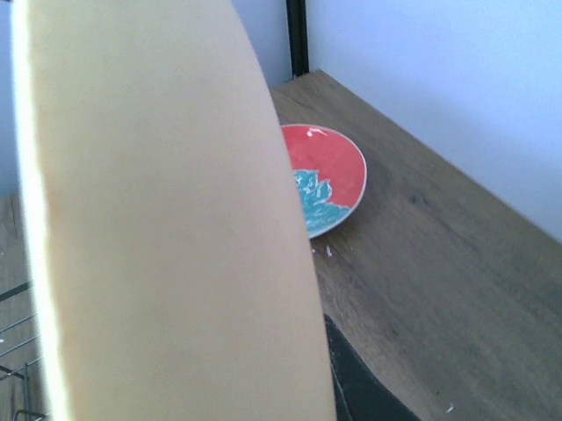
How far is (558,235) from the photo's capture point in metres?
0.41

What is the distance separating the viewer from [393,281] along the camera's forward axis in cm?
39.8

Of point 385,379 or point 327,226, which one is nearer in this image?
point 385,379

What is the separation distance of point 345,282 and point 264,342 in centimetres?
35.4

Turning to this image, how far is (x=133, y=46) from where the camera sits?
6.9 cm

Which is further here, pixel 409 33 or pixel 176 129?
pixel 409 33

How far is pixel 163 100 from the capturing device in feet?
0.22

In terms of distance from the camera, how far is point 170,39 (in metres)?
0.07

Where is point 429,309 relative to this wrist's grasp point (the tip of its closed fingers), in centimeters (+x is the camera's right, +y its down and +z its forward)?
(16.3, 7.4, 27.8)

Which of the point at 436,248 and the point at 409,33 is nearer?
the point at 436,248

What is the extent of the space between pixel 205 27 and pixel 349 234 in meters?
0.39

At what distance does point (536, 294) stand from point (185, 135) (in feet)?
1.44

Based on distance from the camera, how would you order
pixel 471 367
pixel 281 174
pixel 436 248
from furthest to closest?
pixel 436 248
pixel 471 367
pixel 281 174

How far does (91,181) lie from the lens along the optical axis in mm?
57

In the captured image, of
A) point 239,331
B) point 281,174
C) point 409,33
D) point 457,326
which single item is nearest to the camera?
point 239,331

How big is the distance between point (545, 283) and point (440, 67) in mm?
292

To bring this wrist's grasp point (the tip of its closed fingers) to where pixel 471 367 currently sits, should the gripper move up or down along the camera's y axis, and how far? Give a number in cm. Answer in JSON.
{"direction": "down", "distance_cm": 11.9}

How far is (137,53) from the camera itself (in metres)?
0.07

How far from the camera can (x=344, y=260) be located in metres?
0.42

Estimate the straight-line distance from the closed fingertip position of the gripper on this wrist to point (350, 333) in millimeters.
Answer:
297

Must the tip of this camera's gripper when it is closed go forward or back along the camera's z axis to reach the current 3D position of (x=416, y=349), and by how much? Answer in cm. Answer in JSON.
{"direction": "forward", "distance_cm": 25.3}

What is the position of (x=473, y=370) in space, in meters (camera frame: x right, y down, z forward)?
(0.189, 0.156, 0.330)

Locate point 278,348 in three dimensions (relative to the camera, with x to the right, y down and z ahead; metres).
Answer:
(0.000, 0.027, 0.065)

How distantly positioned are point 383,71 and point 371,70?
0.101ft

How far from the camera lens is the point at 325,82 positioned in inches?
26.75

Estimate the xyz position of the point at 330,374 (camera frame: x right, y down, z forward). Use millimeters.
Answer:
(9, 29, 61)

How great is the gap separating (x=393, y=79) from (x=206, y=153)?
21.43 inches
